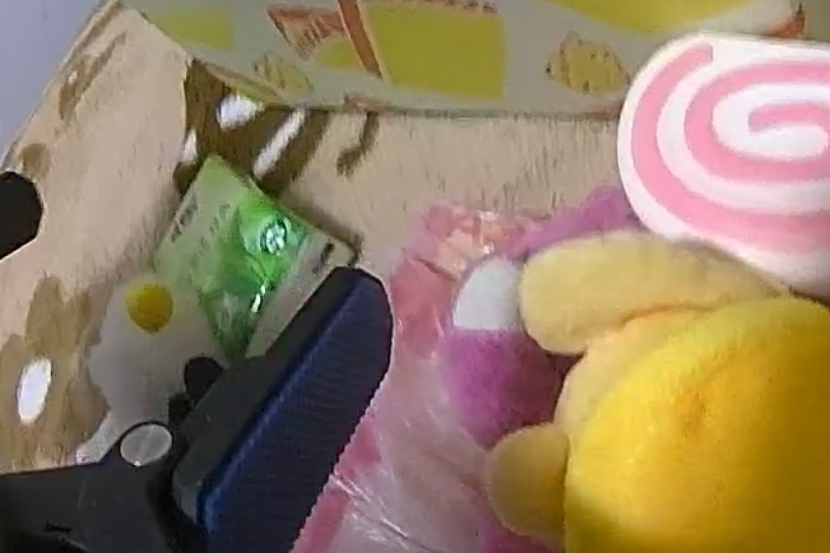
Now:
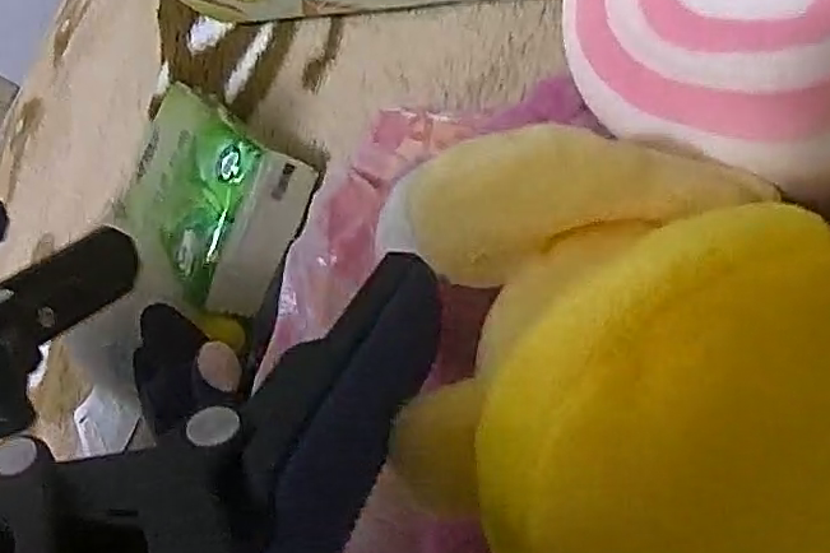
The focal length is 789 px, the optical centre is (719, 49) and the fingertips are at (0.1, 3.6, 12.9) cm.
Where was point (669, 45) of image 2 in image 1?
[709, 172]
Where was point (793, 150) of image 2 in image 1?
[803, 260]
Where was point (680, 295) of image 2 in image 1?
[731, 363]
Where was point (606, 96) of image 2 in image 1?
[654, 208]
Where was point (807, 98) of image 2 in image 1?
[816, 221]
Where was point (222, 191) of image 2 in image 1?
[265, 261]
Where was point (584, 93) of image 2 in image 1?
[635, 205]
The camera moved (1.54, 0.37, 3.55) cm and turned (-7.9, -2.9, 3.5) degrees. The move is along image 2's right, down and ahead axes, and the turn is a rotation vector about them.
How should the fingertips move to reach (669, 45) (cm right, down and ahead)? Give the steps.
In image 1: (709, 172)
Lens distortion: small
Without the rotation = (709, 172) rotated by (7.9, 2.9, -3.5) degrees = (753, 61)
Parallax in x = 753 - 669 = 84 px
Pixels from centre = 753 - 719 = 34 px
Depth = (focal length × move right - pixels from centre × move ahead) / parallax = (789 × 1.54 - 34 × 3.55) / 84 = (1215.06 - 120.7) / 84 = 1094.36 / 84 = 13.0 cm
Right of the camera = (x - centre x) × depth / focal length = (669 - 719) × 13.0 / 789 = -0.8 cm
Down from the camera = (y - centre y) × depth / focal length = (45 - 49) × 13.0 / 789 = -0.1 cm
From the fingertips = (right, down, depth) - fingertips = (-0.8, -0.1, 13.0) - (0.1, 3.6, 12.9) = (-0.9, -3.7, 0.1) cm
Would the fingertips close on that exact spot? no
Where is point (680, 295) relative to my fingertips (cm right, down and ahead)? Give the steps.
In image 1: (731, 363)
Lens distortion: noticeable, but triangulation still works here
Without the rotation = (731, 363) rotated by (7.9, 2.9, -3.5) degrees = (785, 241)
Parallax in x = 785 - 680 = 105 px
Pixels from centre = 785 - 719 = 66 px
Depth = (focal length × move right - pixels from centre × move ahead) / parallax = (789 × 1.54 - 66 × 3.55) / 105 = (1215.06 - 234.3) / 105 = 980.76 / 105 = 9.3 cm
Right of the camera = (x - centre x) × depth / focal length = (680 - 719) × 9.3 / 789 = -0.5 cm
Down from the camera = (y - centre y) × depth / focal length = (295 - 49) × 9.3 / 789 = 2.9 cm
From the fingertips = (right, down, depth) - fingertips = (-0.5, 2.9, 9.3) - (0.1, 3.6, 12.9) = (-0.6, -0.7, -3.6) cm
Would the fingertips close on that exact spot? maybe
